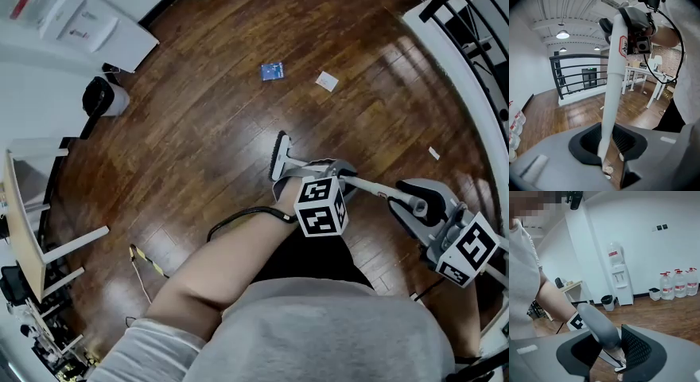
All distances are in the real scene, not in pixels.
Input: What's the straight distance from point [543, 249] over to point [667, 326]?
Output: They're about 4.05 meters apart.
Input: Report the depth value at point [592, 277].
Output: Approximately 1.77 meters.
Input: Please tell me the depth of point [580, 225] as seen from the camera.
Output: Looks like 1.45 meters.
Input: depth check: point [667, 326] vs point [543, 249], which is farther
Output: Point [543, 249] lies farther out.
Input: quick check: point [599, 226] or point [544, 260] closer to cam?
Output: It's point [599, 226].
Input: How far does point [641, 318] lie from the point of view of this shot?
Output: 1.11 meters or so.
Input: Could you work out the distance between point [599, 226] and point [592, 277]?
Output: I get 1.19 meters.
